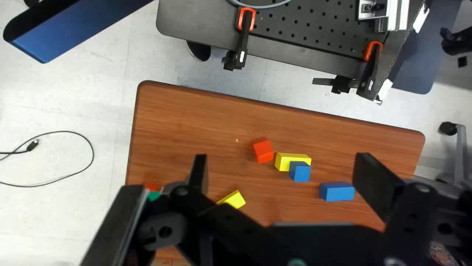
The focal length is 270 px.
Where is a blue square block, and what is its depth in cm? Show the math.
Pixel: (336, 191)
Edges: (336, 182), (337, 200)
Apparent size = sqrt((337 - 336)^2 + (200 - 182)^2) = 18 px
Physical size: about 3.8 cm
Distance = focal length * physical size / apparent size = 270 * 3.8 / 18 = 57.0 cm
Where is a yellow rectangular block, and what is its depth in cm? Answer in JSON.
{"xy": [284, 157], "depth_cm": 51.9}
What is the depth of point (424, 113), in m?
1.452
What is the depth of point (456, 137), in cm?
151.5
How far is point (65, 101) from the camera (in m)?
1.158
